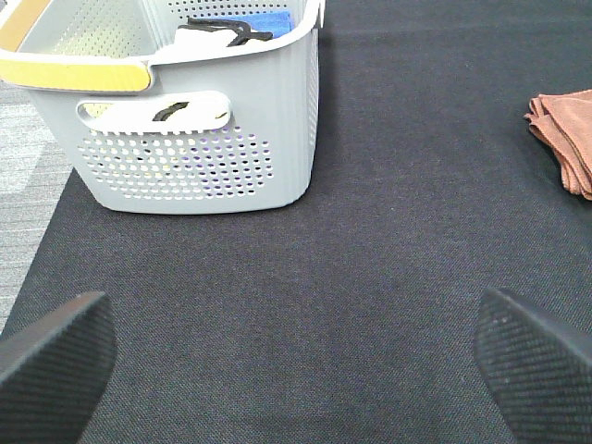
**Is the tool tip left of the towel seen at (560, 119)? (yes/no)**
yes

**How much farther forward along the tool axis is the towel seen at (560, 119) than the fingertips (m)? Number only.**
0.357

